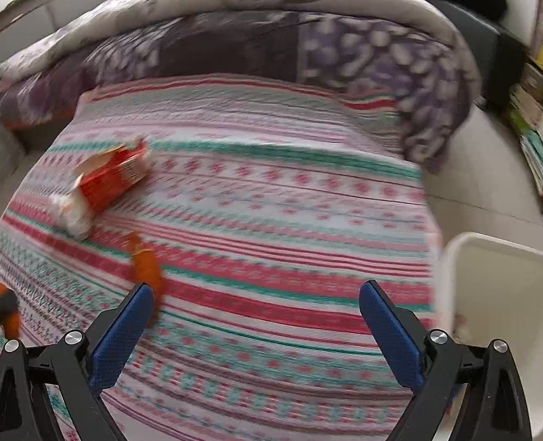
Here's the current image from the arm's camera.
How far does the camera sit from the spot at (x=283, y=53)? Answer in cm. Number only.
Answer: 33.6
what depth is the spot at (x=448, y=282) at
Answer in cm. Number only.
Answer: 17.5
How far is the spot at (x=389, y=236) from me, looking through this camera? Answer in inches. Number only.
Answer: 8.0
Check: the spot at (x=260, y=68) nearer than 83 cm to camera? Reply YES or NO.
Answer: YES
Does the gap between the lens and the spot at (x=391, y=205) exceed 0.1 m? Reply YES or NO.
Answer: YES
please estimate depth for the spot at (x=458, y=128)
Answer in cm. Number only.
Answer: 38.5
